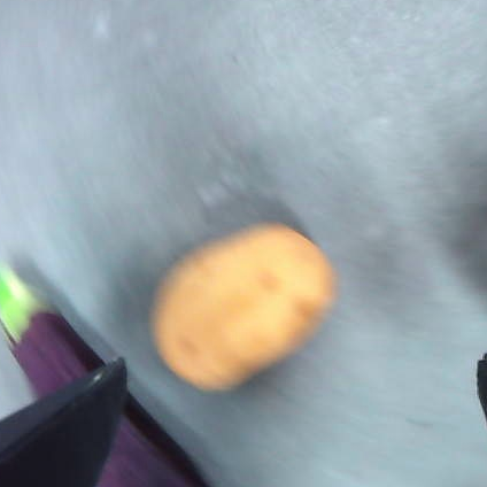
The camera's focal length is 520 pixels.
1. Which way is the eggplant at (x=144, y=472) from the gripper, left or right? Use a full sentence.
Compared with the jaws, the eggplant at (x=144, y=472) is off to the left.
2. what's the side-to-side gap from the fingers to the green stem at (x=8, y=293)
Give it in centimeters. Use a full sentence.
The lateral move that lines the hand up with the green stem at (x=8, y=293) is 15 cm left.
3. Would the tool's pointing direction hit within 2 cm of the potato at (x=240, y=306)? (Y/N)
N
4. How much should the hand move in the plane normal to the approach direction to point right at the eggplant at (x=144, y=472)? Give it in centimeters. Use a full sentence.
In the gripper frame, pointing the fingers straight at the eggplant at (x=144, y=472) calls for a shift of 7 cm left and 10 cm down.
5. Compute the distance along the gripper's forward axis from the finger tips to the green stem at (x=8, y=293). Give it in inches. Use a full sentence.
Looking down the gripper's axis, the fingertips are behind the green stem at (x=8, y=293) by 5 in.
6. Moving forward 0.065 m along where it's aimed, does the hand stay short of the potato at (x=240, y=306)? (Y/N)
Y
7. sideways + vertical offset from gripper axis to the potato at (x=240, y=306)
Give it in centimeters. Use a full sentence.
To center the potato at (x=240, y=306) on the tool axis, the gripper moves 3 cm left and 3 cm down.
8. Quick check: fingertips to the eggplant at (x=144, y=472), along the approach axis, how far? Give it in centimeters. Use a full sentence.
Projected onto the approach axis, the distance from the fingertips to the eggplant at (x=144, y=472) comes to 8 cm.
